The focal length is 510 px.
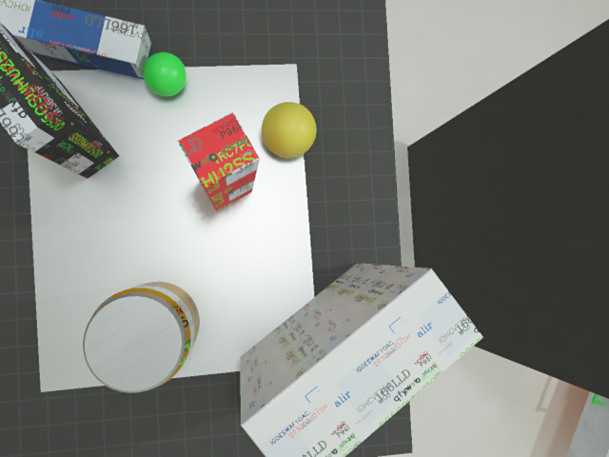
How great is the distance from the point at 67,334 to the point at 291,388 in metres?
0.298

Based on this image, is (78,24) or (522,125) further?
(522,125)

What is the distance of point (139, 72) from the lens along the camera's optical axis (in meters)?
0.515

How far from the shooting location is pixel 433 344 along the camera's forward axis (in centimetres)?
33.8

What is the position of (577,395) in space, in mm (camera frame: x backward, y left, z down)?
(-1566, -840, 515)

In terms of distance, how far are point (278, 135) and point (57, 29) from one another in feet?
0.757

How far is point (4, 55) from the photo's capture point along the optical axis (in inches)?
13.90

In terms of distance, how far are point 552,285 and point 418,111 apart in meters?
0.829

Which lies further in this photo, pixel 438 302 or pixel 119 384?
pixel 119 384

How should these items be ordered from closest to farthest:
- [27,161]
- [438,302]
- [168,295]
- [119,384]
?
[438,302] < [119,384] < [168,295] < [27,161]

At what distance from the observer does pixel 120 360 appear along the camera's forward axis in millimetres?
400

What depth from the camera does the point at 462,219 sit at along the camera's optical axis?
1179mm

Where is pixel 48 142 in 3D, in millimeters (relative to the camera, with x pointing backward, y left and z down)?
(-386, 195, -65)

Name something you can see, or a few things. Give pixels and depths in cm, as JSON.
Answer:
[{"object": "box", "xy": [350, 360], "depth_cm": 33.0}, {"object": "jar", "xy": [141, 336], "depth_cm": 40.3}, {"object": "ball", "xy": [165, 74], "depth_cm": 49.7}]

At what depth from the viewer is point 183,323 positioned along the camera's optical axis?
1.388 ft

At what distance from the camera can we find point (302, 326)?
45.8 centimetres

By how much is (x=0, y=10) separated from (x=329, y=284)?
415 millimetres

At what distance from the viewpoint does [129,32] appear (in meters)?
0.490
